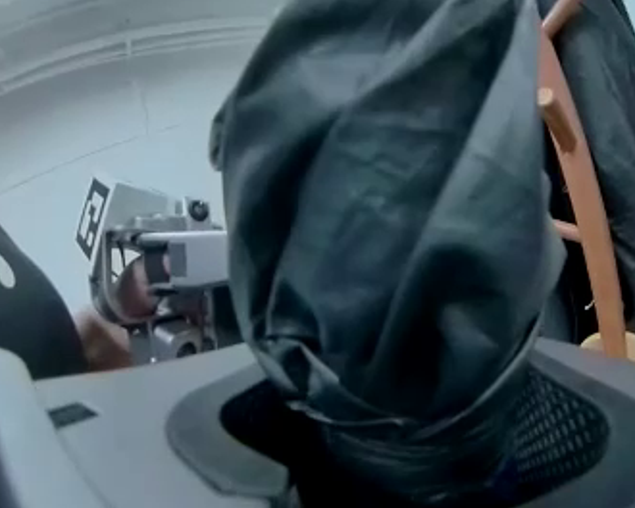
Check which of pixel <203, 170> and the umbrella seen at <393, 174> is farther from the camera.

pixel <203, 170>

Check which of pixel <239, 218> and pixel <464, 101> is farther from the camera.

pixel <239, 218>

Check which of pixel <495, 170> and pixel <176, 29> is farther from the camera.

pixel <176, 29>

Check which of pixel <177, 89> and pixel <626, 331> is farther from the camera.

pixel <177, 89>

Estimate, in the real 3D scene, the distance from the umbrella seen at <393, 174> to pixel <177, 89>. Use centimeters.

378.9 cm

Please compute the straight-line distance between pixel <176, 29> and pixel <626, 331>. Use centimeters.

393.7 cm

